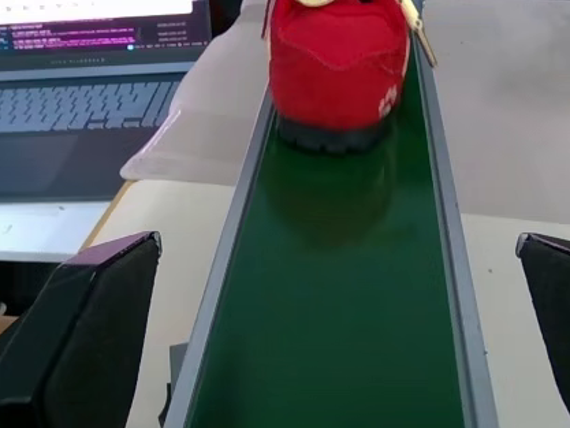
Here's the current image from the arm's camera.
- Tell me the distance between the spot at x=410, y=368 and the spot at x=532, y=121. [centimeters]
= 27.4
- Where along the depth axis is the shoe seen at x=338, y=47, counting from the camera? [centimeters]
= 17.0
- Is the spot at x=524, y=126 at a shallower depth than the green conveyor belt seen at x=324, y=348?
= No.
